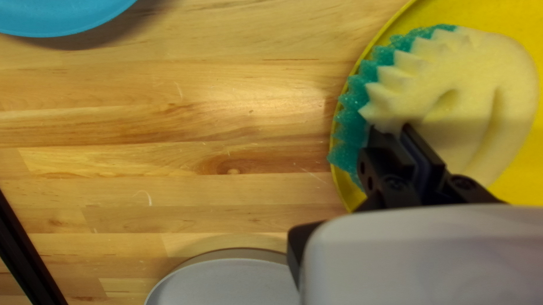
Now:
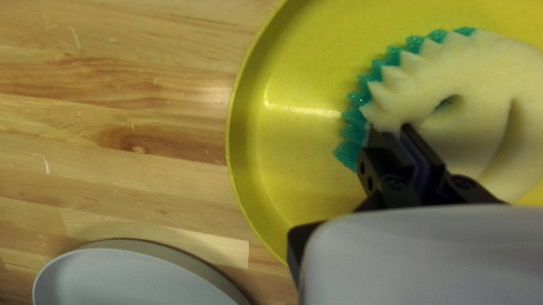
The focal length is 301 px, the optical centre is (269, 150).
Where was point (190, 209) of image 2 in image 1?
[279, 214]
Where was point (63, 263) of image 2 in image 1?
[166, 281]
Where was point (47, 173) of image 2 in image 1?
[150, 205]
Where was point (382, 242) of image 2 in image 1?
on the gripper
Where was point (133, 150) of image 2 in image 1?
[228, 172]
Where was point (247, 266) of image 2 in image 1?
hidden
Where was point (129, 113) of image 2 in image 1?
[225, 143]
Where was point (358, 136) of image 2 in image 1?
moved
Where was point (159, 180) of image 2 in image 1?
[252, 194]
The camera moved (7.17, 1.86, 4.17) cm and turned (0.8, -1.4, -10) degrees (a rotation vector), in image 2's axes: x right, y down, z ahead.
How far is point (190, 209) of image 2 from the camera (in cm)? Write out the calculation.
Same point in image 1: (279, 214)
Lens distortion: small
Corrected for the turn = (279, 214) rotated by (-0.8, 1.4, 10) degrees = (275, 220)
Disparity in x = 275 - 190 = 85 px
Pixels from centre = 275 - 269 = 6 px
Depth = (focal length × move right - pixels from centre × move ahead) / disparity = (301 × 7.17 - 6 × 4.17) / 85 = (2158.17 - 25.02) / 85 = 2133.15 / 85 = 25.1 cm
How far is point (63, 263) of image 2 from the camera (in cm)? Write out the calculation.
Same point in image 1: (166, 281)
Lens distortion: small
Corrected for the turn = (166, 281) rotated by (-0.8, 1.4, 10) degrees = (152, 266)
Disparity in x = 152 - 63 = 89 px
Pixels from centre = 152 - 269 = -117 px
Depth = (focal length × move right - pixels from centre × move ahead) / disparity = (301 × 7.17 - (-117) × 4.17) / 89 = (2158.17 - (-487.89)) / 89 = 2646.06 / 89 = 29.7 cm
